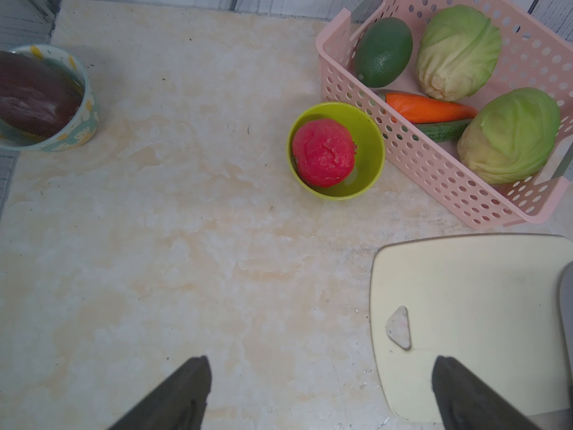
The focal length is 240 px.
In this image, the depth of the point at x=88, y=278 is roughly 298 mm.
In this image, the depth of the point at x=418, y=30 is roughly 344 mm.
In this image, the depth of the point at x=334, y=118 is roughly 286 mm.
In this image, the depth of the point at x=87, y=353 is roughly 279 mm.
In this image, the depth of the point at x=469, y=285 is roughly 267 mm.
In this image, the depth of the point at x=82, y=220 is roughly 315 mm.
